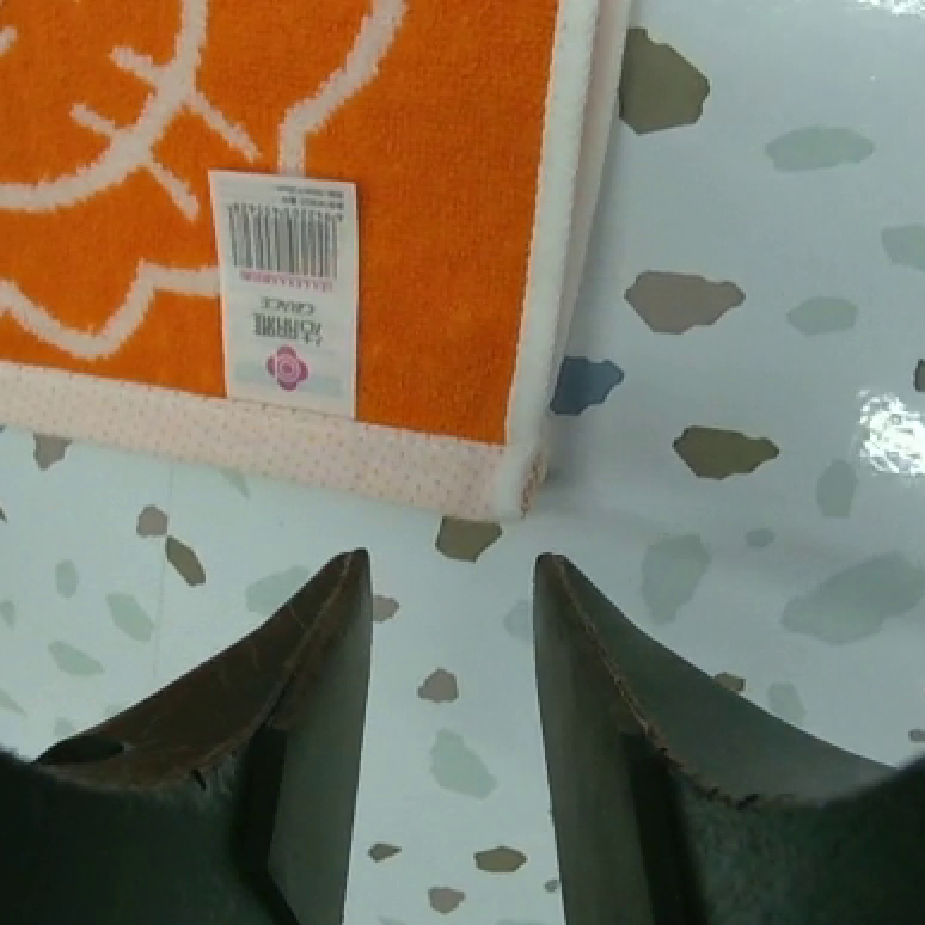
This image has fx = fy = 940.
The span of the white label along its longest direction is 4.7 cm.
